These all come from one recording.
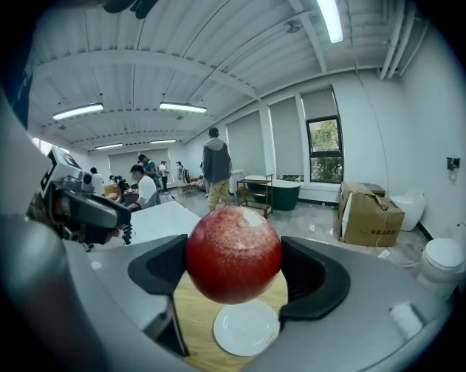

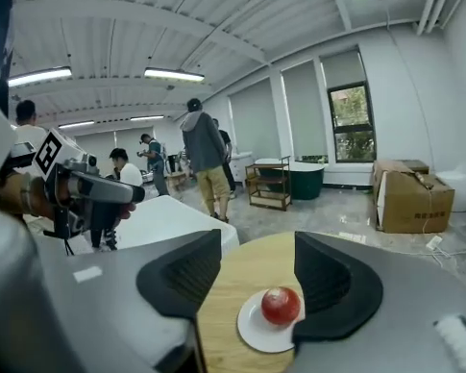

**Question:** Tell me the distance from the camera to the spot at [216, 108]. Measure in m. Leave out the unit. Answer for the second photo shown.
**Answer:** 4.03

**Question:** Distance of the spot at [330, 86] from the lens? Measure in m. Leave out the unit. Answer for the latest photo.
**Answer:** 1.84

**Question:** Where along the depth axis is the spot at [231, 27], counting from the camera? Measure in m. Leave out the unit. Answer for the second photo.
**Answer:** 1.37

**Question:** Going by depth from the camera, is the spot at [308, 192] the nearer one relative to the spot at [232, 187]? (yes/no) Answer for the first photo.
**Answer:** yes

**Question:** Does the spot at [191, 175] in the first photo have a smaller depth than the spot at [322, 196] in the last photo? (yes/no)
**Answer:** no

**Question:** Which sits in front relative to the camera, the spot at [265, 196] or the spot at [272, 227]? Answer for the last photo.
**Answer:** spot at [272, 227]

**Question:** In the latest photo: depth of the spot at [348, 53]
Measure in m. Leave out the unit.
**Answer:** 1.34

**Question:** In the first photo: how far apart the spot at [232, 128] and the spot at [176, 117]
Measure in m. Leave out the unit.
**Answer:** 1.85

